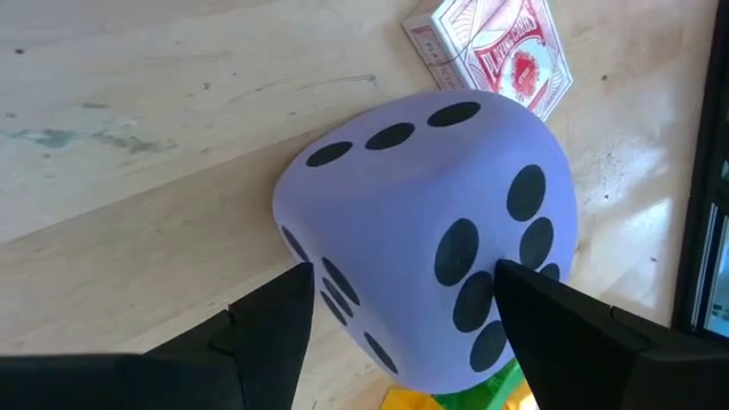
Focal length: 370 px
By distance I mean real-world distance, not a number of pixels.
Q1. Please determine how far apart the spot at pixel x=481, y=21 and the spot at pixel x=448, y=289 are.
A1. 4.8in

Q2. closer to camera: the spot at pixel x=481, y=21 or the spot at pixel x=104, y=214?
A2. the spot at pixel x=104, y=214

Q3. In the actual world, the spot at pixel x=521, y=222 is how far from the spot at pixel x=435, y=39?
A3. 3.5in

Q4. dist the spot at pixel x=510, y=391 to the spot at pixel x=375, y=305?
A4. 6.8in

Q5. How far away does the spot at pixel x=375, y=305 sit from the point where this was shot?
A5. 3.8in

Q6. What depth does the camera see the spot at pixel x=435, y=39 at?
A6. 6.0in

